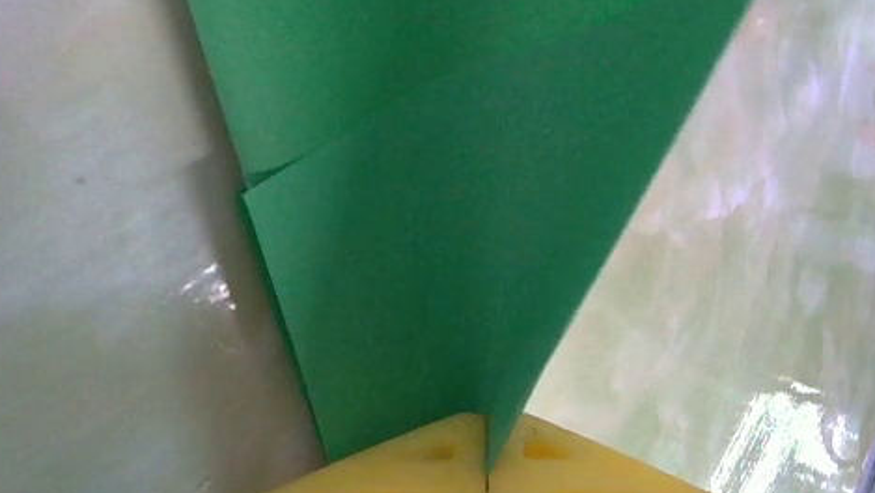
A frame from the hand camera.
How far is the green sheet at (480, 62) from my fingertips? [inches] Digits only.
1.9

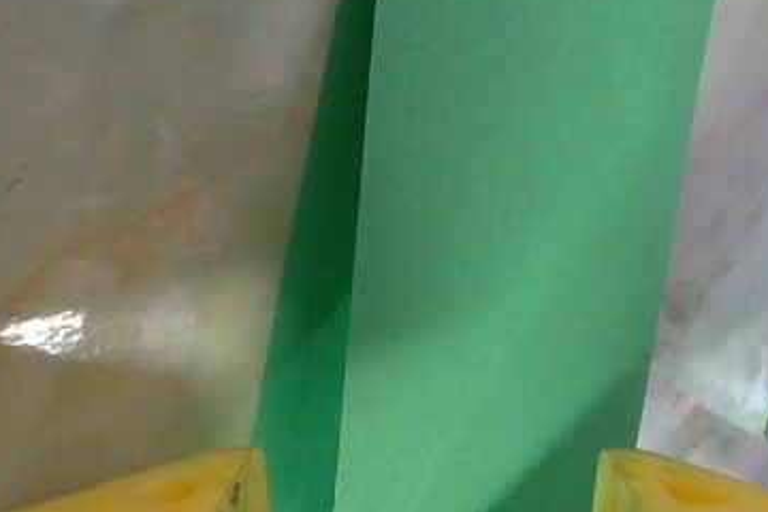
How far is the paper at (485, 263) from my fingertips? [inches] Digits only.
0.9

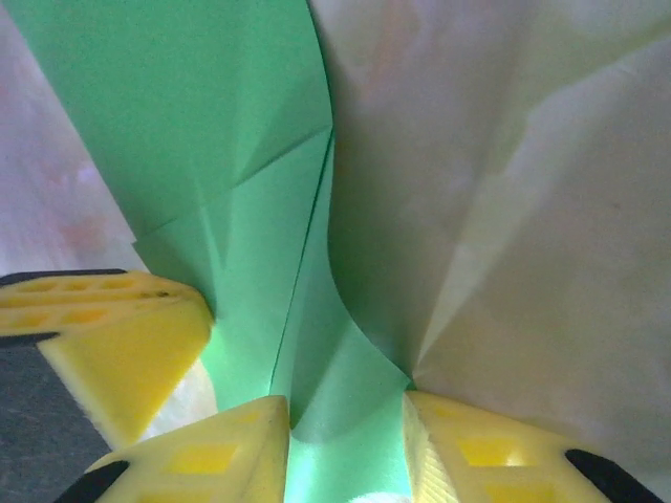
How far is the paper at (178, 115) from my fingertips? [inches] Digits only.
3.2

